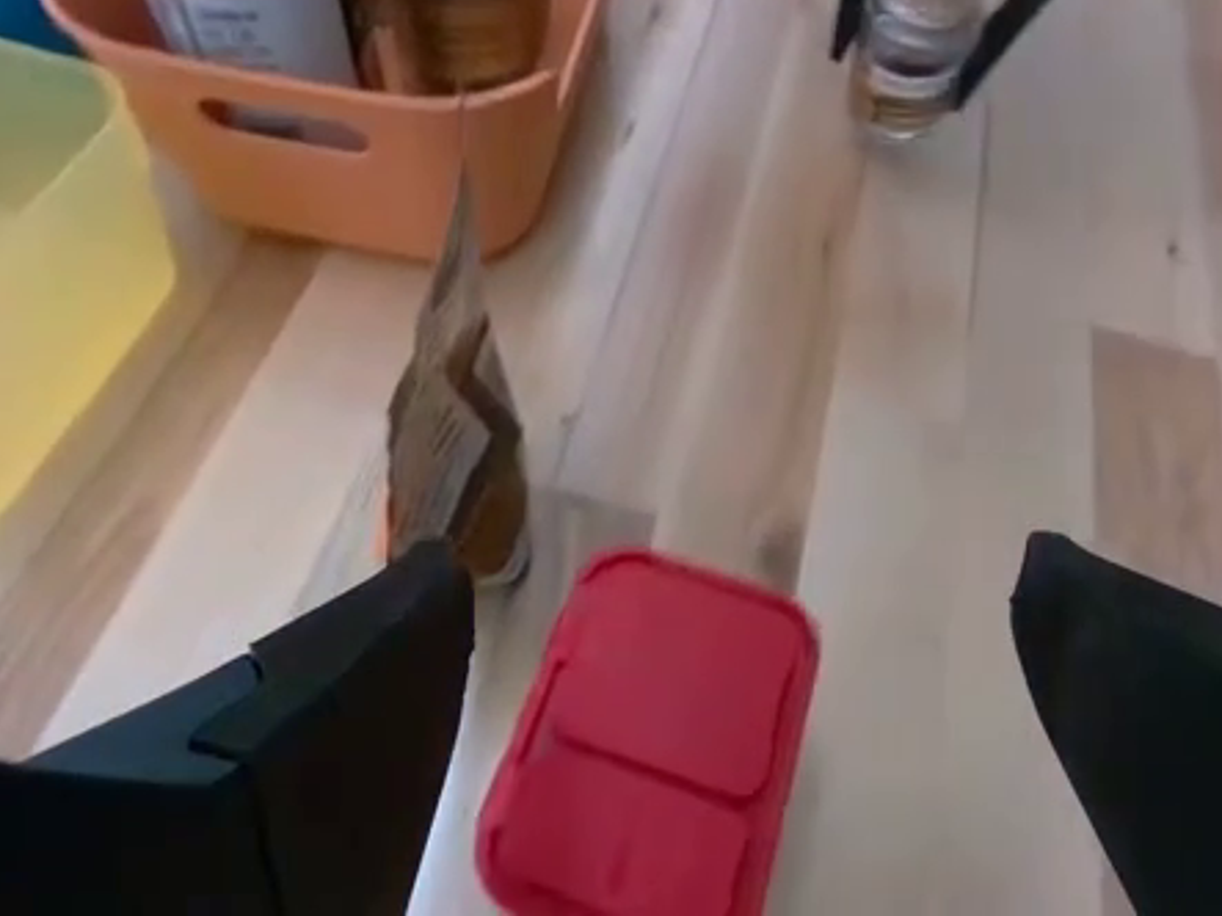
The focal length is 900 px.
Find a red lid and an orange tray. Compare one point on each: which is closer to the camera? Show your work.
Red lid: pixel (641, 782), depth ≈ 14.9 cm
Orange tray: pixel (365, 197), depth ≈ 27.0 cm
Depths: 14.9 < 27.0
Closer: red lid
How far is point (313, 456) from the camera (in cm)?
26.5
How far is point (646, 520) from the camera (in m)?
0.265
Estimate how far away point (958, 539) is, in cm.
27.1
